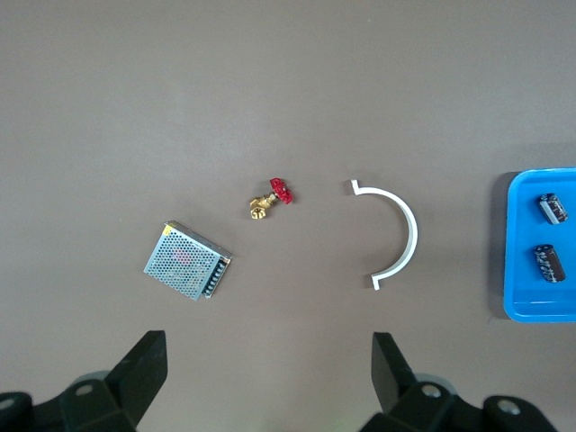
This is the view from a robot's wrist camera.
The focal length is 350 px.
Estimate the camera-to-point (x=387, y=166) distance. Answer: approx. 60.7 cm
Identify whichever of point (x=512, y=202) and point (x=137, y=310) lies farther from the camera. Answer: point (x=137, y=310)
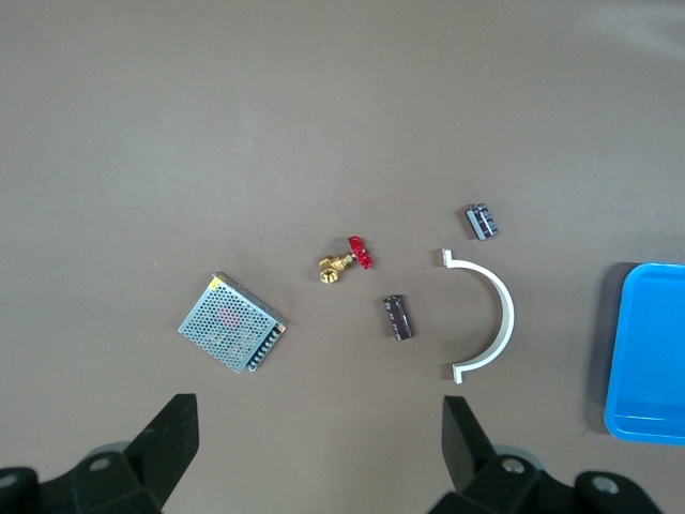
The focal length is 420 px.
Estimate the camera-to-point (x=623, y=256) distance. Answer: approx. 60.9 cm
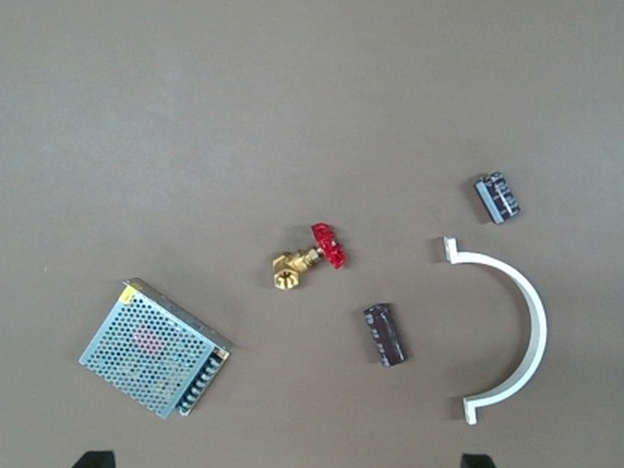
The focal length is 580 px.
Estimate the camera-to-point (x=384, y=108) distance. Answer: approx. 61.1 cm
